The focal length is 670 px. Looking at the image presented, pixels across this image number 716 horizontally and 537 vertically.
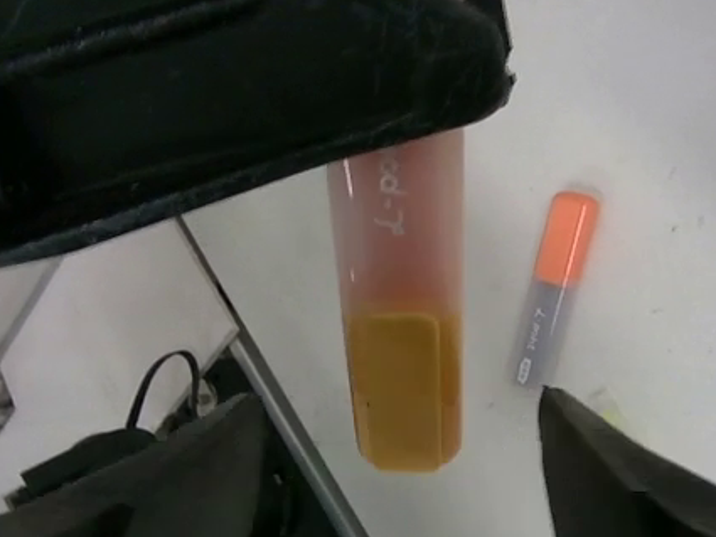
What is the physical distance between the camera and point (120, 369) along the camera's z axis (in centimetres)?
54.8

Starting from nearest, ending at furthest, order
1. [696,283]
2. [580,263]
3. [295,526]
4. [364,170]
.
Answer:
[364,170] < [696,283] < [580,263] < [295,526]

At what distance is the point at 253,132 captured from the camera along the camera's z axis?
9.9 cm

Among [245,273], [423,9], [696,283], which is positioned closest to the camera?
[423,9]

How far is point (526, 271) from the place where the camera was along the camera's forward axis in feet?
1.114

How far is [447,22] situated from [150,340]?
1.567 feet

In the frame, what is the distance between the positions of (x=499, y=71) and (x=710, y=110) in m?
0.245

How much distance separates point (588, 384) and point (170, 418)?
0.316m

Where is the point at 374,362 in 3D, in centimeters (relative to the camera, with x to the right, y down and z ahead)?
(0.3, 1.8, 12.8)

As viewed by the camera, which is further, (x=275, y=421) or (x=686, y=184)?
(x=275, y=421)

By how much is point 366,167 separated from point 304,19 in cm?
3.2

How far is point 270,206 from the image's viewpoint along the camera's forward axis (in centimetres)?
46.1

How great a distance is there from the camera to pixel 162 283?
52.3cm

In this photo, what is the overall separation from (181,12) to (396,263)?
5.3cm

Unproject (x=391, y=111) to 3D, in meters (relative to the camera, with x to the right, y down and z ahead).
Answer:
(0.005, -0.022, 0.096)

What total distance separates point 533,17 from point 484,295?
14.8 centimetres

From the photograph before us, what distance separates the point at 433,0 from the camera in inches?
3.52

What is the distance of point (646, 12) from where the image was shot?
0.313m

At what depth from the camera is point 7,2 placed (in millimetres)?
93

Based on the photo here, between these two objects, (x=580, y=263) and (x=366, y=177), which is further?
(x=580, y=263)

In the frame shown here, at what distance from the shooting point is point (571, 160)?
1.081 feet

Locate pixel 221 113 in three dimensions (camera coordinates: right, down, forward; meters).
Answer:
(-0.019, -0.022, 0.098)

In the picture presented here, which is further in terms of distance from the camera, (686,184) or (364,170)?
(686,184)
